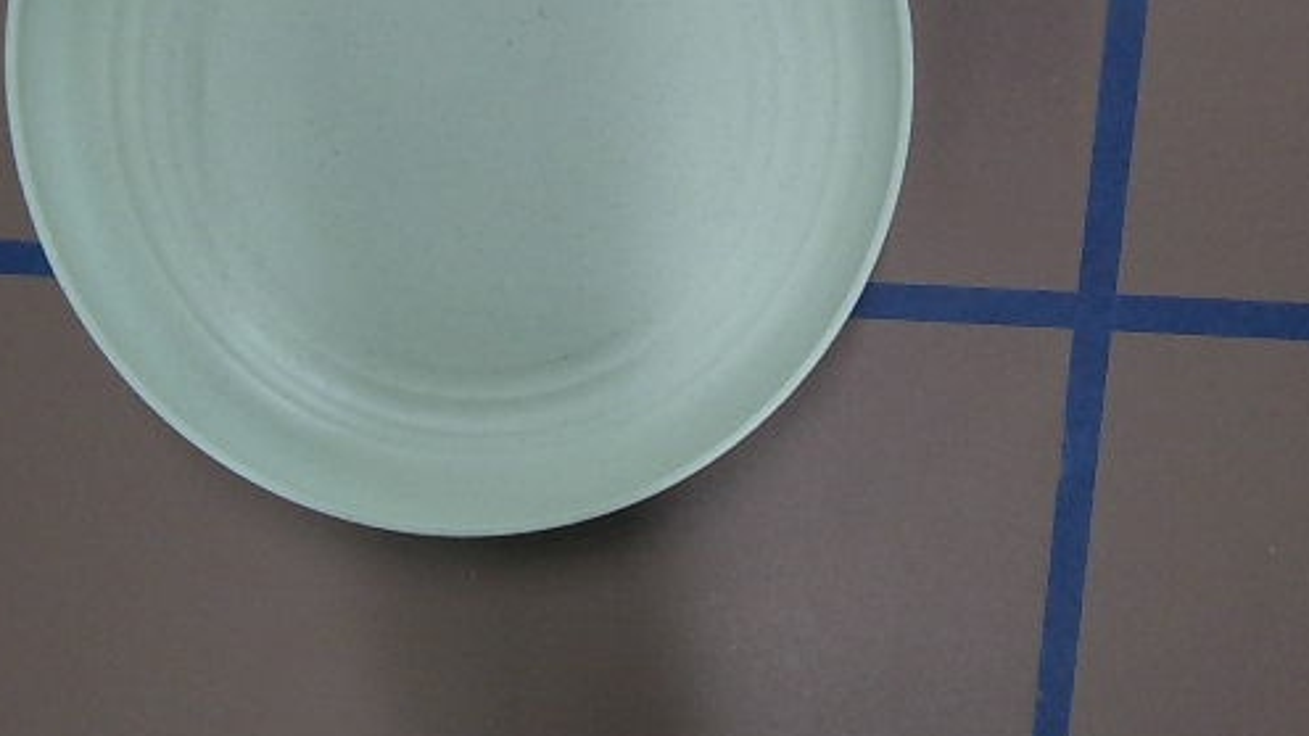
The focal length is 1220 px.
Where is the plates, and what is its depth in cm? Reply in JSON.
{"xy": [455, 93], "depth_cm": 32.9}
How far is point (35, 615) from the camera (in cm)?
36.7
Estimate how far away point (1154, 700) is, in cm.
34.5
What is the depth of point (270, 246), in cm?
33.7
